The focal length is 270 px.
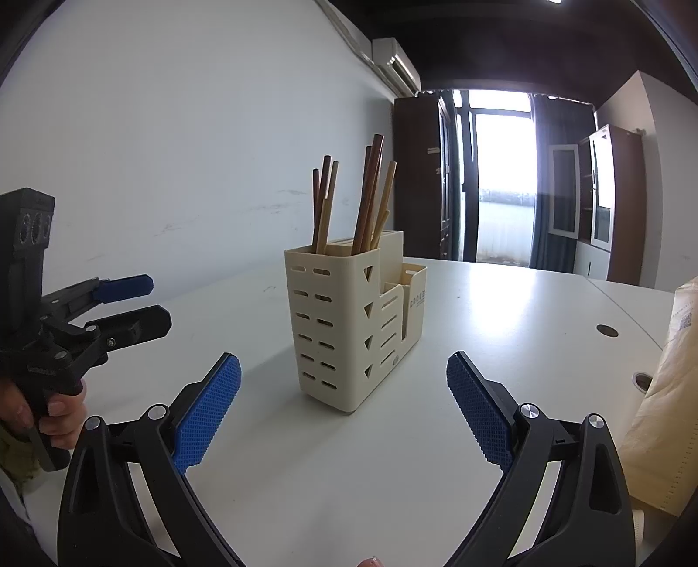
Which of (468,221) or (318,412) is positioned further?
(468,221)

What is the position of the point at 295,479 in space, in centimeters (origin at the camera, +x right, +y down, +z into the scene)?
(-4.1, 15.0, 16.4)

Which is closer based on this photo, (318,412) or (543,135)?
(318,412)

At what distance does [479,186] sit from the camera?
8.383 feet

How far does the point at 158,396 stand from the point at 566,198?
301.5cm

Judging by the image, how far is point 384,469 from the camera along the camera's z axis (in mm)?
172

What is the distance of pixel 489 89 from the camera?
1.895 m

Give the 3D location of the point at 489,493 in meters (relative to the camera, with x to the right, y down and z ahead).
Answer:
(0.102, 0.152, 0.129)

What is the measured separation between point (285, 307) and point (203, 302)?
21.2cm

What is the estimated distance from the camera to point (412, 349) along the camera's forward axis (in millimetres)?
350

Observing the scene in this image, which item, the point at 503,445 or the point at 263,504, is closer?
the point at 503,445

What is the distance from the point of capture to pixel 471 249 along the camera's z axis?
109.54 inches

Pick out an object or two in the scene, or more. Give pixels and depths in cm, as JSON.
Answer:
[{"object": "cream utensil holder", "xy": [344, 322], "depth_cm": 20.3}]

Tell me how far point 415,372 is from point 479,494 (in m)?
0.176

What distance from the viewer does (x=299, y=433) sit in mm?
215

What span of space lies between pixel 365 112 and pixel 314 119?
615mm

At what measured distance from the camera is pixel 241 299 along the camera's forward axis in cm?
56.7

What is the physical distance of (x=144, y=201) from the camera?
51.8 centimetres
